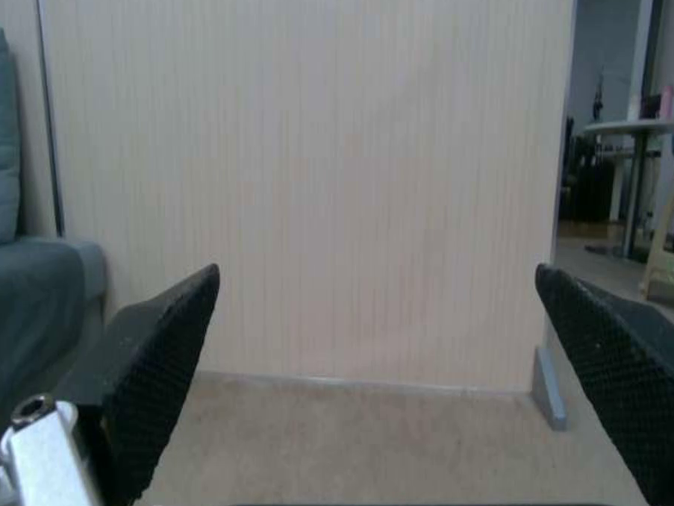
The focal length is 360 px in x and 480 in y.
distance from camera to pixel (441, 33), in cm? Looks like 80.0 cm.
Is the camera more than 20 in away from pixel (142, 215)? Yes
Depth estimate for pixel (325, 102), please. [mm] The camera is 865 mm from pixel (325, 102).
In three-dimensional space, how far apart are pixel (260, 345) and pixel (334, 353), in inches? Somewhere around 8.0 in.
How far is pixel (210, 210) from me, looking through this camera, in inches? I'd say 37.4 in.
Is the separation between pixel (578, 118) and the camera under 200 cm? No
